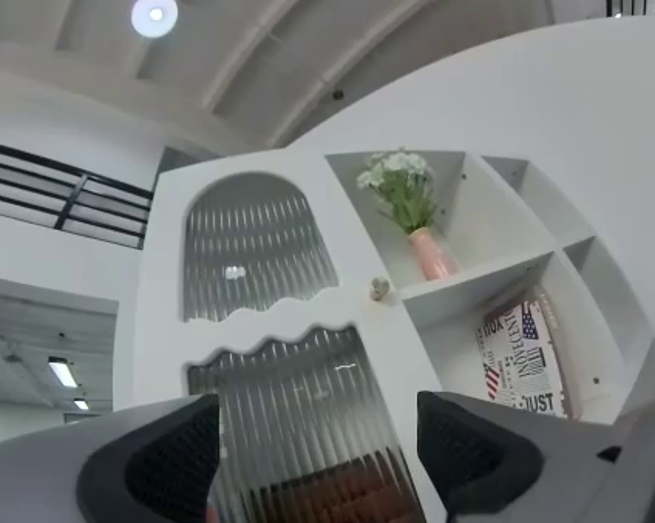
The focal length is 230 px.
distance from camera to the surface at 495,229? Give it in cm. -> 48.9 cm
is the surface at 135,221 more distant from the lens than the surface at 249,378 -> Yes
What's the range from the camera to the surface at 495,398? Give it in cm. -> 39.2 cm
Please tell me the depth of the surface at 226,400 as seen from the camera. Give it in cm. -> 18.1 cm
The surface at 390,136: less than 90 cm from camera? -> No
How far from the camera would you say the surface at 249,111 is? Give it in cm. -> 386.6 cm
